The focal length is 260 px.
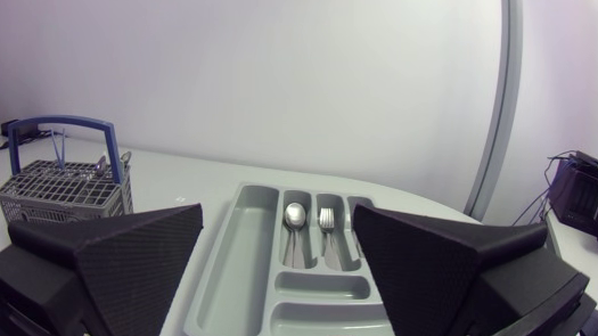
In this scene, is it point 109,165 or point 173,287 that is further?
point 109,165

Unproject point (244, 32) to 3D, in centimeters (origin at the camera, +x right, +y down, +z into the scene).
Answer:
(-15.4, -38.9, 66.2)

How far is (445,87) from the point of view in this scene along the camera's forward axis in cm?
72.9

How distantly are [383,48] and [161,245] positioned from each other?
782mm

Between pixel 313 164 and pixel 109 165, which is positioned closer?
pixel 109 165

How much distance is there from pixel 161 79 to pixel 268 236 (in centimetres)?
60.0

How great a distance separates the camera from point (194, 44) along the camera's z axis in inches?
26.29

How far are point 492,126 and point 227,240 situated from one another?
0.70m

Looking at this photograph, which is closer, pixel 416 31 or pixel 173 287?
pixel 173 287

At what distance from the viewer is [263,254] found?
0.41 meters

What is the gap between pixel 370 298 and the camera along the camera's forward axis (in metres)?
0.29

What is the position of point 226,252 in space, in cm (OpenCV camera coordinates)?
(-11.2, 13.5, 38.3)

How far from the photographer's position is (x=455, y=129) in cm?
77.9

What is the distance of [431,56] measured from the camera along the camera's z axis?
695 mm

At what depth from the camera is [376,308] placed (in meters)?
0.29

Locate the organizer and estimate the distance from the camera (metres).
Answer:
[252, 236], 0.456 metres

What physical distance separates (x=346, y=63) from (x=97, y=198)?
0.69m

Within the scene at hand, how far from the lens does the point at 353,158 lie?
80.8 cm
